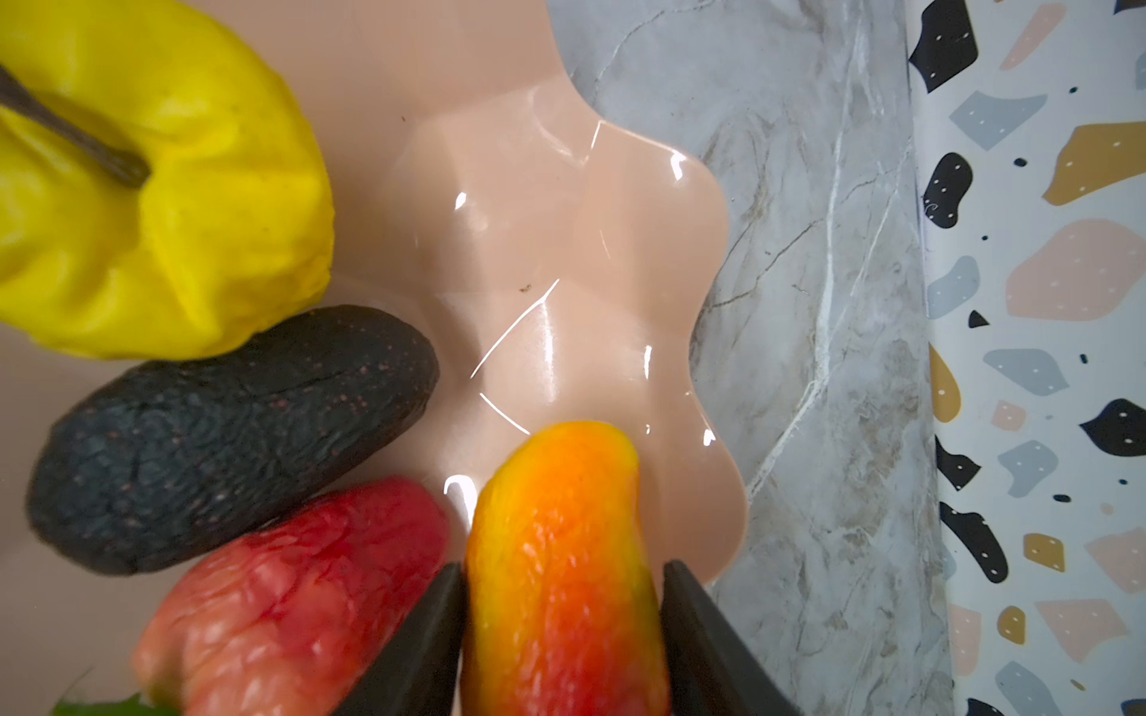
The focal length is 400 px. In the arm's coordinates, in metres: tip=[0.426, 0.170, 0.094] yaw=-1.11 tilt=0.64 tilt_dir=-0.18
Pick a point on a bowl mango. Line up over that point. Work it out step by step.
Bowl mango: pixel (558, 545)
Where the gripper would land: (560, 582)
Offset right in the image: about -0.005 m
Offset up in the image: about 0.014 m
Image right, in the arm's axes = (cos(yaw), sin(yaw)) = (cos(-1.11), sin(-1.11)) = (0.445, -0.896)
Image up, in the arm's axes = (-sin(yaw), cos(yaw)) = (0.896, 0.445)
Move = offset right * image right + offset up * image up = -0.005 * (0.445, -0.896) + 0.014 * (0.896, 0.445) = (0.010, 0.011) m
Goal = tip + move = (0.426, 0.170) + (0.010, 0.011) = (0.436, 0.181) m
Distance to move = sqrt(0.010^2 + 0.011^2) = 0.015 m
Already lined up (within 0.02 m)? 0.015 < 0.02, so yes
